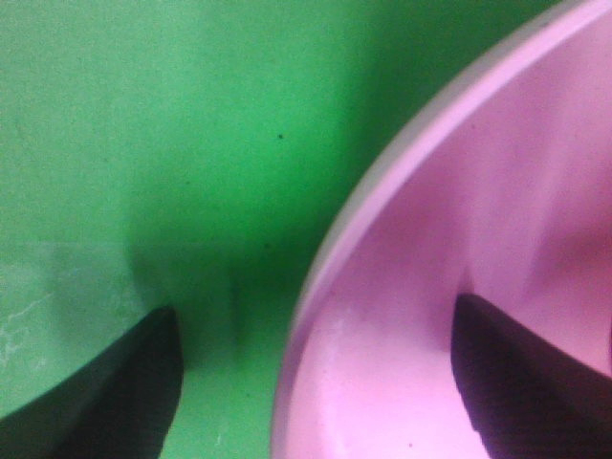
Q: Is the tool tip left of the pink plate at (485, 201)?
A: yes
Q: Vertically, in the tool's frame, how far is it from the tool tip's line to the pink plate at (485, 201) (cm)?
A: up: 3.6 cm
Q: Find the distance between the pink plate at (485, 201) and the camera. Answer in cm.
A: 10.7 cm
